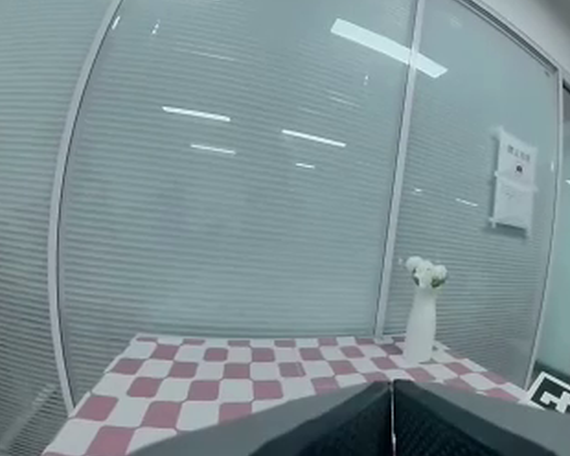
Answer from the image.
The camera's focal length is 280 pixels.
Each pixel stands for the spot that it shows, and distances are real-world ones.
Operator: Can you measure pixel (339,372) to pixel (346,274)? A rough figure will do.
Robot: 0.35 m.
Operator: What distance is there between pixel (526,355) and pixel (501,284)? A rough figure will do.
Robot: 0.56 m.
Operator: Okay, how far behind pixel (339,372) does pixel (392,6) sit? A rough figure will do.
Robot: 0.26 m.
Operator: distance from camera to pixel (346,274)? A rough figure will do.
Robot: 0.93 m.
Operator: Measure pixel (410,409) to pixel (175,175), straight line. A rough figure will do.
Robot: 0.89 m.
